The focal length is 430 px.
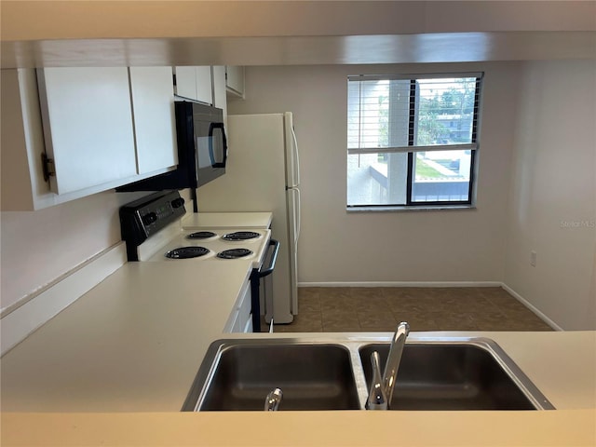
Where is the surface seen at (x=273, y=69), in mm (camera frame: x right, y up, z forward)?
(-227, 1419, 3957)

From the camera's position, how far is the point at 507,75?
3895 mm

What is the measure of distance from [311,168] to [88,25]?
3650mm

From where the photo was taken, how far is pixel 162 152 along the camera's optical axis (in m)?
1.73

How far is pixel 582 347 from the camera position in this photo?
110 centimetres

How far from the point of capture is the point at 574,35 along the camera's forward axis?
56 centimetres

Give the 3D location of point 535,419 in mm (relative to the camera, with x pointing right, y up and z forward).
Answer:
(361, -297, 651)

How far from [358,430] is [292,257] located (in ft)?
9.52

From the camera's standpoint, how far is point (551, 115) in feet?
11.3

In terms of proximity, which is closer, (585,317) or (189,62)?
(189,62)

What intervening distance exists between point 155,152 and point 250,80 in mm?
2540

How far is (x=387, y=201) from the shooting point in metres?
4.28

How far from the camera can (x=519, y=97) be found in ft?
12.8

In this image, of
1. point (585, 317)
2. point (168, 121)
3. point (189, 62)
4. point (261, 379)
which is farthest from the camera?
point (585, 317)

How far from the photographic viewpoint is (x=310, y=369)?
1.24 metres

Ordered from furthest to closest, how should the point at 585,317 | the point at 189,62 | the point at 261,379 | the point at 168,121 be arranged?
1. the point at 585,317
2. the point at 168,121
3. the point at 261,379
4. the point at 189,62

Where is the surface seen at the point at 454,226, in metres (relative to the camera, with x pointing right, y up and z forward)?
(1.54, -0.03, 4.21)

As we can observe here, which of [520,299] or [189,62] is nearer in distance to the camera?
[189,62]

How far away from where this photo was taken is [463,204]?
4242 millimetres

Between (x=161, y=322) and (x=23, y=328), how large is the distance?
0.40 meters

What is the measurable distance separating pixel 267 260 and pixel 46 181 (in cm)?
164

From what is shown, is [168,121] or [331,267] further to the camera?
[331,267]

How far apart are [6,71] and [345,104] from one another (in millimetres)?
3397
